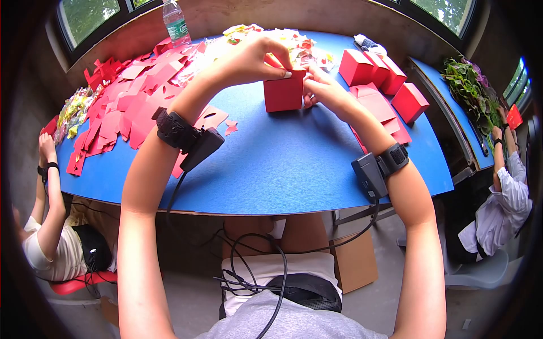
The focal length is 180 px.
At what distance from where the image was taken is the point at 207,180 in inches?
10.17

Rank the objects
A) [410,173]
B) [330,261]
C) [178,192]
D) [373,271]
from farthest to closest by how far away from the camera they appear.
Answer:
[373,271] → [330,261] → [178,192] → [410,173]

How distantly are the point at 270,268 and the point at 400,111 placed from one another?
1.759 feet

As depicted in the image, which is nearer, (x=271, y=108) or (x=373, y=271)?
(x=271, y=108)

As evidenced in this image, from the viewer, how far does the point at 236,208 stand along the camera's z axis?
0.796ft

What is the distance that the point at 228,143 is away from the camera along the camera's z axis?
28.8 cm

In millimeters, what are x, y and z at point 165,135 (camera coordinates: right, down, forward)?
(-127, -30, 176)

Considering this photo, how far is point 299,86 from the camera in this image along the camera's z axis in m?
0.27

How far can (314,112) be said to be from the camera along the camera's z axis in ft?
1.05

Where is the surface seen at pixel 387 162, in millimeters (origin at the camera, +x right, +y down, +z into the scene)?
(171, 3, 222)

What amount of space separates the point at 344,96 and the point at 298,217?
0.42m

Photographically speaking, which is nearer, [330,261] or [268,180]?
[268,180]

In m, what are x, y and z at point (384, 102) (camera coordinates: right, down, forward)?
(0.231, -0.123, 0.298)

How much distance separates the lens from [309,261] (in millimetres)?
457

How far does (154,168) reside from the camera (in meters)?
0.18

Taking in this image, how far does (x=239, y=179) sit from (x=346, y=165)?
0.17 m

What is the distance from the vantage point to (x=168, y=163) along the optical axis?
0.658 ft

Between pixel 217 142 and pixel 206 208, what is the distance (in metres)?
0.10

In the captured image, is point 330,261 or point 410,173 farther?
point 330,261

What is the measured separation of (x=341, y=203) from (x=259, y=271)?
342 millimetres

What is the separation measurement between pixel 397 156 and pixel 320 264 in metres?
0.41

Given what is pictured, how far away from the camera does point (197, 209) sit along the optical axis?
0.789 ft

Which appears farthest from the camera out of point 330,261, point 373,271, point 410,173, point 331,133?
point 373,271
